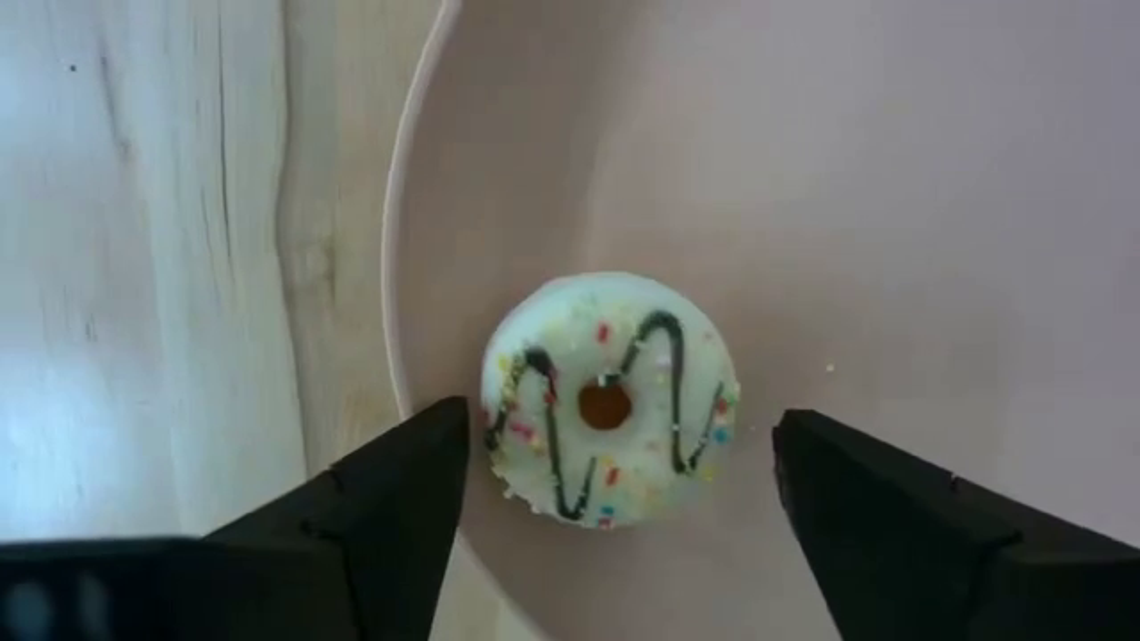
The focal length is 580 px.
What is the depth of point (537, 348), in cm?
8.7
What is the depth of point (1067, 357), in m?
0.11
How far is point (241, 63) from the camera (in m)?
0.11
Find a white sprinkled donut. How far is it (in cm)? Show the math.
Pixel: (610, 421)
Edges: (481, 400), (738, 400)
Size in pixels = 738 - 481 = 257 px
Actual size: about 4.1 cm
Depth = focal length * actual size / size in pixels = 580 * 4.1 / 257 = 9.3 cm
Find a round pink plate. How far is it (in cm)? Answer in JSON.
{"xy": [891, 214], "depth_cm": 10.2}
